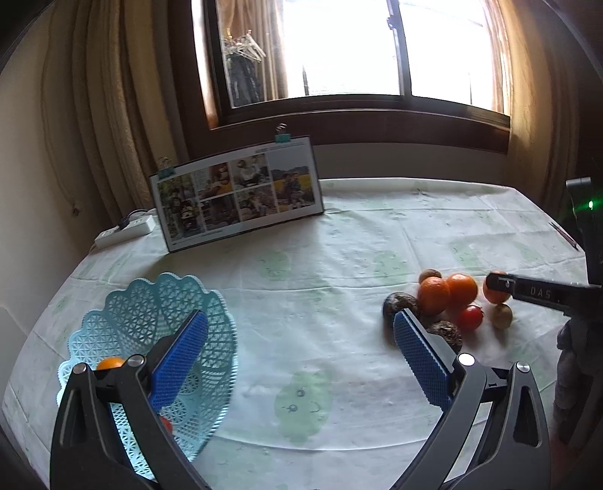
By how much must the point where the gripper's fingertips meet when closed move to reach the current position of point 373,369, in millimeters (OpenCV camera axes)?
(65, 72, 45)

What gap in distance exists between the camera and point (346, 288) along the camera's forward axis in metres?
0.263

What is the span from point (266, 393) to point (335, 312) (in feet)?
0.360

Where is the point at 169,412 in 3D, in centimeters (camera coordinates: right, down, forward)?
(-11.9, 15.0, 14.5)

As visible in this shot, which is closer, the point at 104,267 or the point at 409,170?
the point at 104,267

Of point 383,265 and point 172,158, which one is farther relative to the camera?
point 172,158

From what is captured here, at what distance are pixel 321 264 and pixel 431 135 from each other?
2.252ft

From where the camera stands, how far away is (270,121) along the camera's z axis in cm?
68.8

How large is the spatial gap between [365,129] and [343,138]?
0.080 m

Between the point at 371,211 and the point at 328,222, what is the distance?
8.6cm

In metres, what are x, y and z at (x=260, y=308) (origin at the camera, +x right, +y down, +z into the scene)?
(-0.044, 0.069, 0.253)

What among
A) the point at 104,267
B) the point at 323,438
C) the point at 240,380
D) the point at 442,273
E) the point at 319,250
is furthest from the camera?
the point at 104,267

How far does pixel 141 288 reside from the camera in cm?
22.3

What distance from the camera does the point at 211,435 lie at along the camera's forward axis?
94 millimetres

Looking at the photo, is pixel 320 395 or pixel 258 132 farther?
pixel 258 132

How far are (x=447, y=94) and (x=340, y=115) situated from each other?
1.678 feet

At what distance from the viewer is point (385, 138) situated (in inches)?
26.81

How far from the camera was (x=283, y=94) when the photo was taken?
2.613 feet

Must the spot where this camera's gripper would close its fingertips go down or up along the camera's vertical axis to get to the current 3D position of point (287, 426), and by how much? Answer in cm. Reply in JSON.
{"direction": "down", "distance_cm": 10.6}

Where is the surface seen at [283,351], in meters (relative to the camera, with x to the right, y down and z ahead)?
(-0.015, 0.099, 0.204)

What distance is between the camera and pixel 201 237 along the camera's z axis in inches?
15.08

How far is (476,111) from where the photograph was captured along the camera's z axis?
2.072ft

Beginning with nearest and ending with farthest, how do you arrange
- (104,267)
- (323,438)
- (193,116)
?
(323,438) < (104,267) < (193,116)

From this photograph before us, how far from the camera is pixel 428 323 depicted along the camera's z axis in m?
0.203

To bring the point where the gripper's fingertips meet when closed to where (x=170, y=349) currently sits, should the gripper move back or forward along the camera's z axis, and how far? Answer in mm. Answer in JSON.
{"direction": "back", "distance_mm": 57}

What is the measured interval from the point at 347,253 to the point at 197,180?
273mm

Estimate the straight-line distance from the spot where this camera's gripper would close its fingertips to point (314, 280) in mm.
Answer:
150
